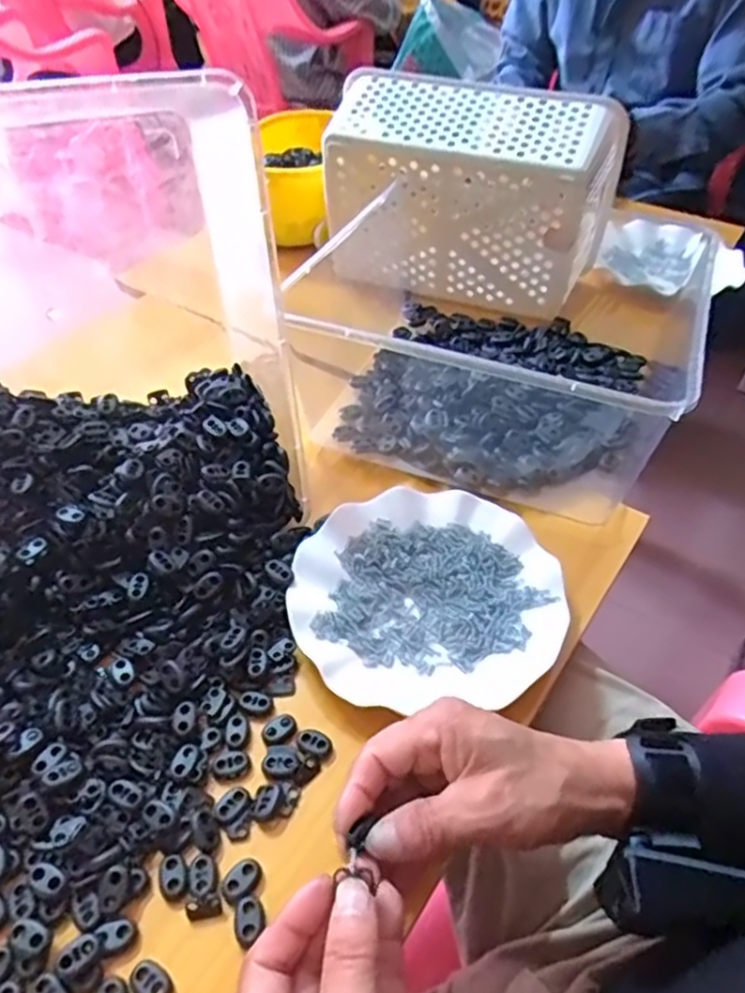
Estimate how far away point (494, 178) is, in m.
0.663
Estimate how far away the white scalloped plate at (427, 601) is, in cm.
47.1
